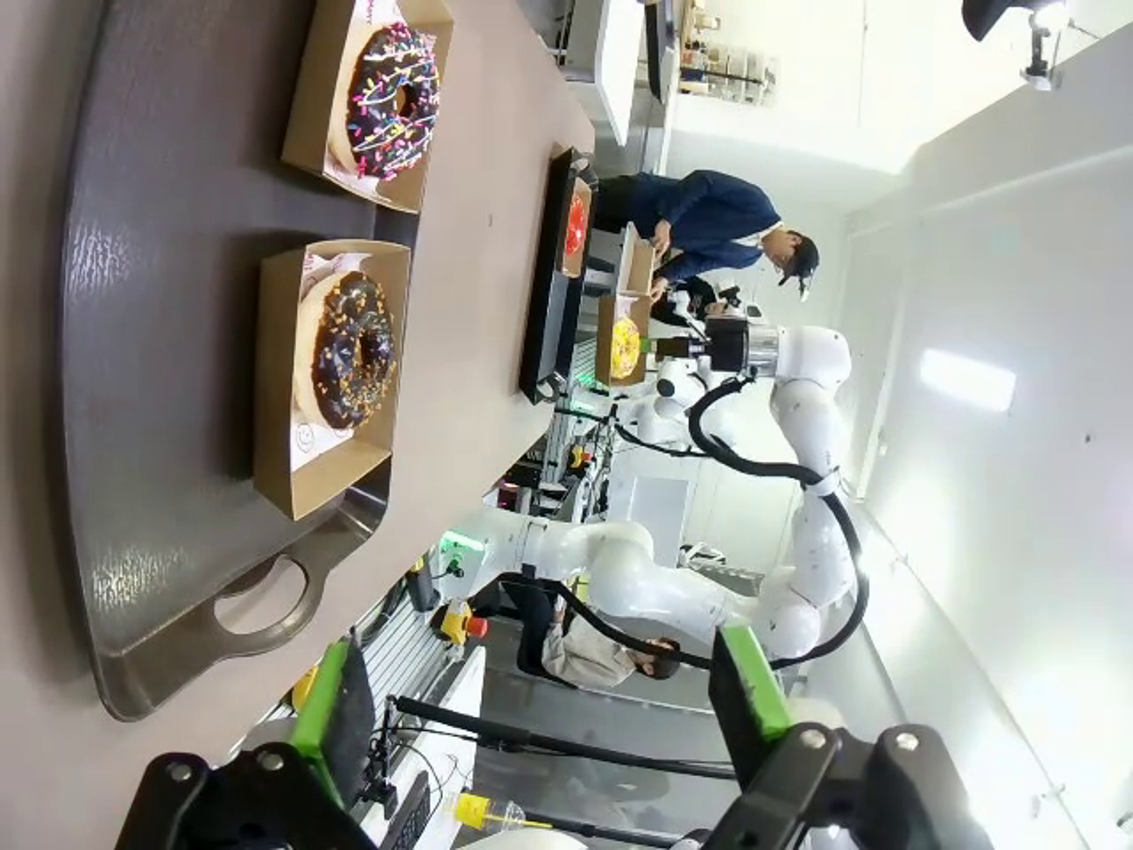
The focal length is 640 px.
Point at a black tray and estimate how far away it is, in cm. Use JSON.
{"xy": [556, 293], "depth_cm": 97.6}
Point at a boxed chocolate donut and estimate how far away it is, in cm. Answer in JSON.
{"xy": [372, 71], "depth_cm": 29.5}
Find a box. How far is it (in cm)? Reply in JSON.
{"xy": [296, 482], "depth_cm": 34.0}
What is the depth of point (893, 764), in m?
0.081
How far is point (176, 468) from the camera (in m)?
0.269
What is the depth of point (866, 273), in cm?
444.6
